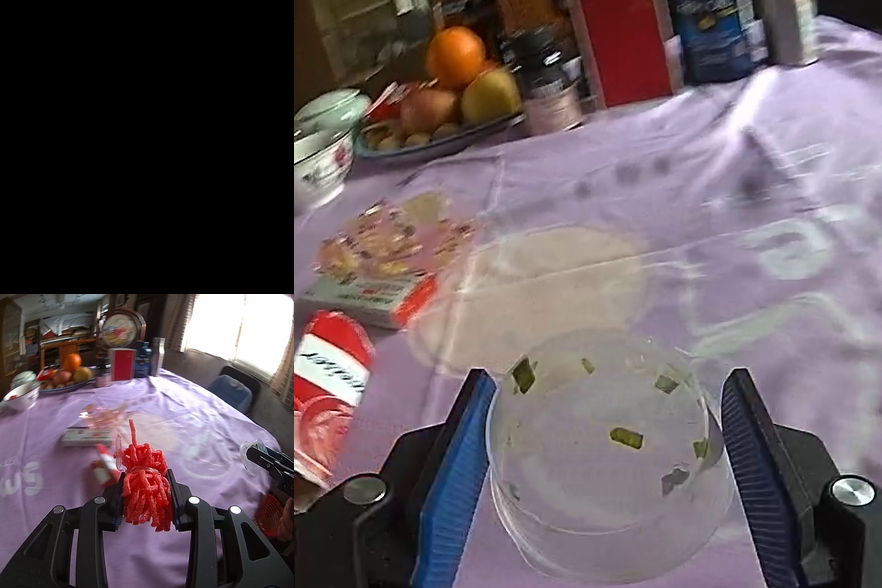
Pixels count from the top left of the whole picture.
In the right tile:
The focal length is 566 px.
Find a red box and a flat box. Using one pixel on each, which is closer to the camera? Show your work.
Red box: at (623, 39), depth ≈ 60.8 cm
Flat box: at (370, 291), depth ≈ 35.5 cm
Depths: 35.5 < 60.8
Closer: flat box
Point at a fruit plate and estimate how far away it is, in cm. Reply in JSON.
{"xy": [444, 130], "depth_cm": 64.8}
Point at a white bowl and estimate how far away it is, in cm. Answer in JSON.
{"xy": [296, 167], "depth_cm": 55.2}
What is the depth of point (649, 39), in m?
0.607
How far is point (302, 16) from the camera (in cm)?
213.3
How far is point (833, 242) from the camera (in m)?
0.312
